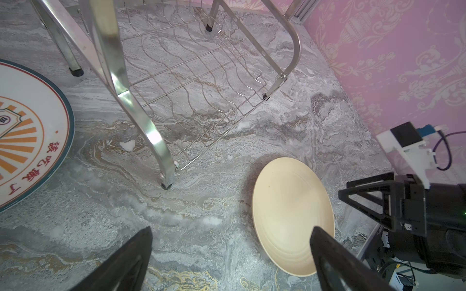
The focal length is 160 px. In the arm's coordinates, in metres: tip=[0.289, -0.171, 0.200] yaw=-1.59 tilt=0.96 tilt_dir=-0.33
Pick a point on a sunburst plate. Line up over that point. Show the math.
Sunburst plate: pixel (37, 151)
Spot straight below the gripper: (182, 227)
Gap right in the image ≈ -0.196 m
Gap up in the image ≈ 0.085 m
Image right, in the arm's axes = (cos(yaw), sin(yaw)) = (cos(-1.59), sin(-1.59)) = (-0.019, -1.000)
Image up, in the arm's axes = (-sin(yaw), cos(yaw)) = (1.000, -0.019)
Move = gap right · image right + gap up · image up = -0.196 · (-0.019, -1.000) + 0.085 · (1.000, -0.019) = (0.089, 0.194) m
Target = tip + move = (0.289, -0.171) + (0.089, 0.194) = (0.378, 0.023) m
Length of the move = √(0.089² + 0.194²) = 0.213 m
Lined up to begin with (within 0.02 m)? 0.213 ≥ 0.02, so no
